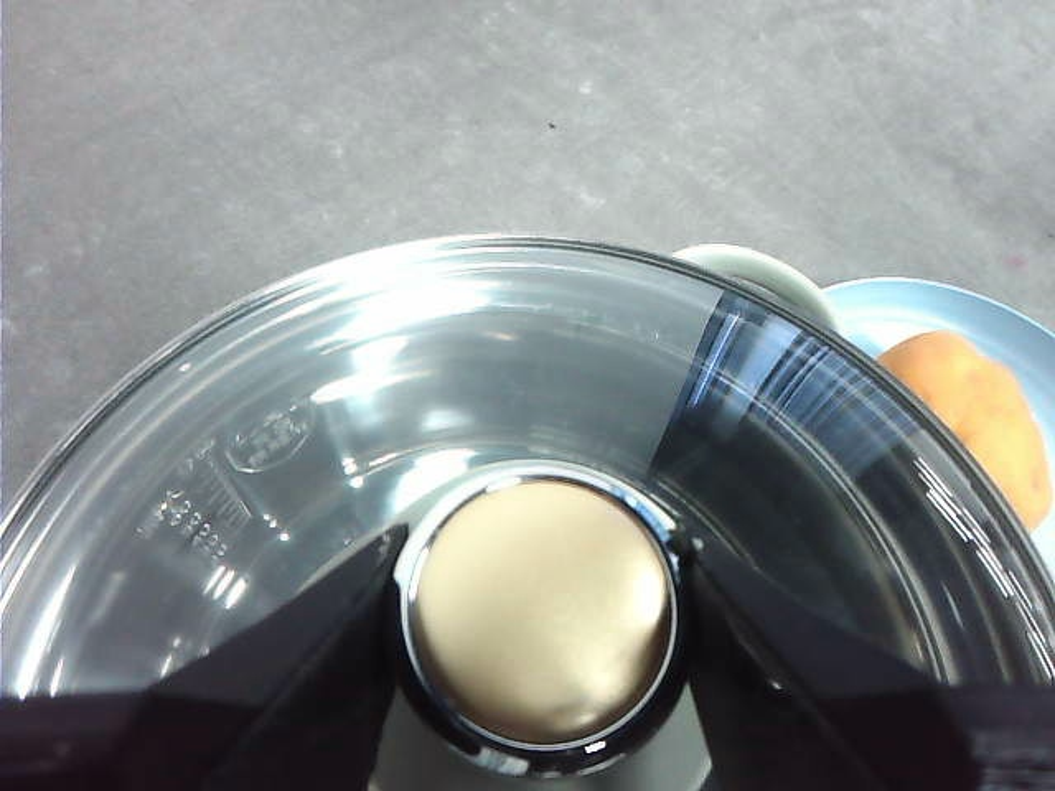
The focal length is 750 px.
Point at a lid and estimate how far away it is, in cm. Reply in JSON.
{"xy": [323, 407], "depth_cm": 19.6}
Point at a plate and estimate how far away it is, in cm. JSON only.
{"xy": [881, 312], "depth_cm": 38.1}
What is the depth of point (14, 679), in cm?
15.9
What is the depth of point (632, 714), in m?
0.10
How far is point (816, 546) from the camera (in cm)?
19.4
